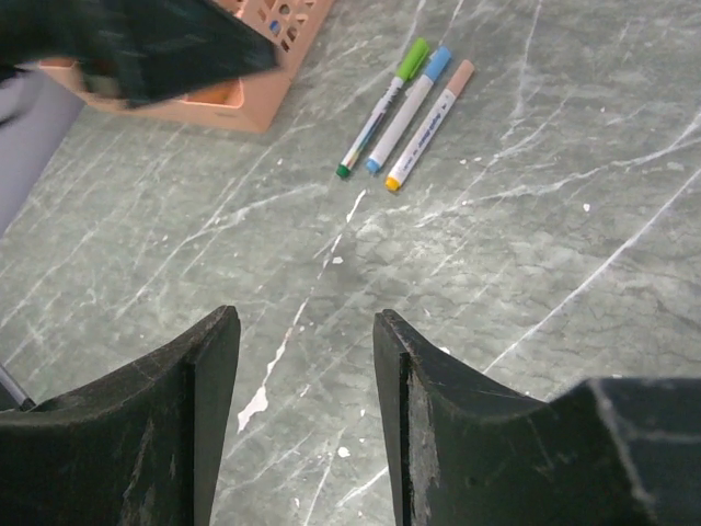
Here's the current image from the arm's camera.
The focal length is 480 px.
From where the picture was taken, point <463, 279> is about 33 centimeters away.
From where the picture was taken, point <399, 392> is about 10 centimeters away.
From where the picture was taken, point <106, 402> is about 7 centimeters away.
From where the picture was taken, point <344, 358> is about 34 centimeters away.
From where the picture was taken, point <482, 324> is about 31 centimeters away.
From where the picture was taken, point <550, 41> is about 37 centimeters away.
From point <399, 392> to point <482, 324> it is 23 centimeters.
